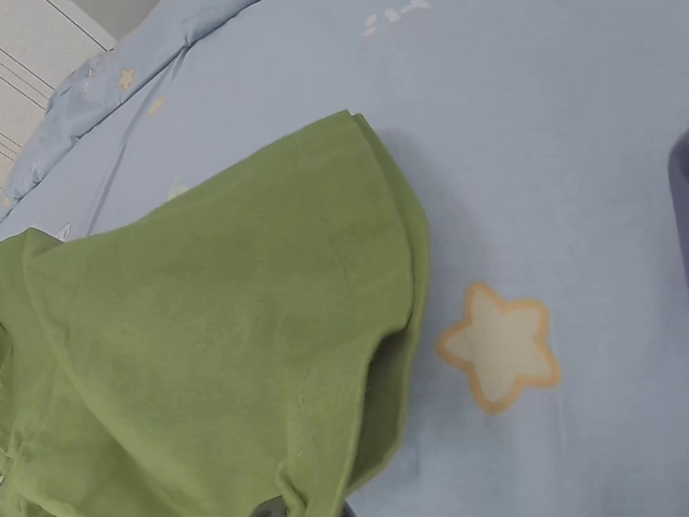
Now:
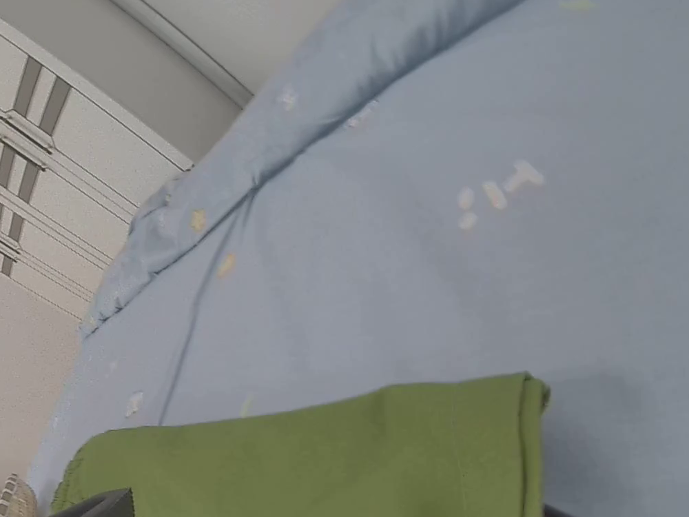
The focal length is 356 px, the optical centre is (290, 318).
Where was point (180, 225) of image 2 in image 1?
[106, 88]
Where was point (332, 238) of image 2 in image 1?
[258, 60]
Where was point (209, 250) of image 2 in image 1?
[137, 102]
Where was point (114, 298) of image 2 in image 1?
[32, 171]
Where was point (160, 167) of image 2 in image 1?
[85, 48]
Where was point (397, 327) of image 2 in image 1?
[307, 95]
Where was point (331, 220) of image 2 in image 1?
[258, 51]
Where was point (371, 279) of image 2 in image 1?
[289, 75]
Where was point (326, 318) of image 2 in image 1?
[250, 106]
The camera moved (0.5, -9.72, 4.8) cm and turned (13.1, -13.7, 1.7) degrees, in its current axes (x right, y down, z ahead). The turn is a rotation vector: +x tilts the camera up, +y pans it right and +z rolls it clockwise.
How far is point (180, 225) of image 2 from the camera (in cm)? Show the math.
In image 1: (106, 88)
Lens distortion: too large to triangulate
Depth by eye ~ 58.9 cm
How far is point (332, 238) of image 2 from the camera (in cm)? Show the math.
In image 1: (258, 60)
Lens distortion: too large to triangulate
Depth by eye ~ 26.4 cm
